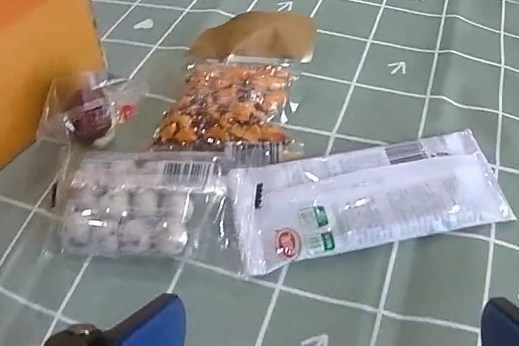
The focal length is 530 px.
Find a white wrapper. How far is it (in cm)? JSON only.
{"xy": [363, 201], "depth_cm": 25.9}
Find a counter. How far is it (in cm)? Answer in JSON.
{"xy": [484, 41], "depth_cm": 36.9}
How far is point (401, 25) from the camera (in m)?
0.379
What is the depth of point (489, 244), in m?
0.256
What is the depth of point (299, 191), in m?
0.261
